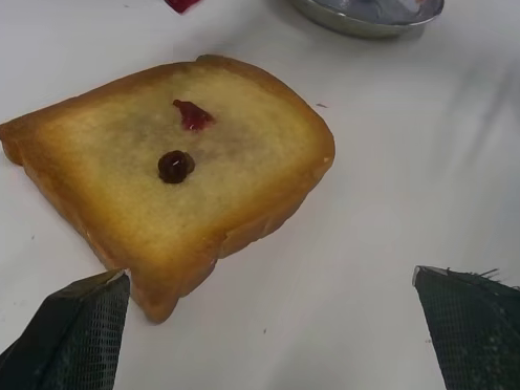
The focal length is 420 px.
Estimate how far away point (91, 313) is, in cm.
7.8
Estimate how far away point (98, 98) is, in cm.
19.9
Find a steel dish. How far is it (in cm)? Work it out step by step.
Pixel: (366, 6)
Edge pixels: (303, 14), (439, 14)
Size in pixels = 439 − 303 = 136 px
Physical size ≈ 10.2 cm
Distance = focal length × physical size ÷ size in pixels = 420 × 10.2 ÷ 136 = 31.5 cm
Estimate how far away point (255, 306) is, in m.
0.172
